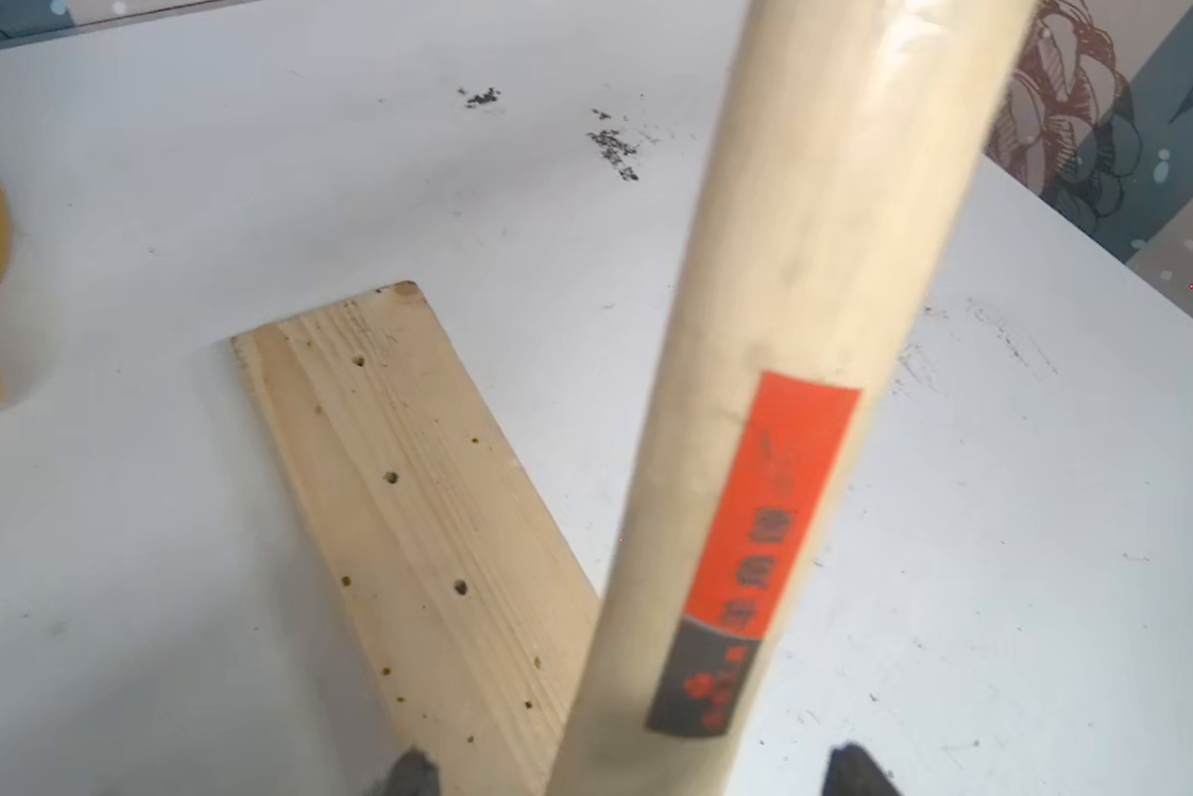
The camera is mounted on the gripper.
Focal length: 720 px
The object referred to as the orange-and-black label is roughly six centimetres long.
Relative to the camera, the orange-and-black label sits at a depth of nine centimetres.
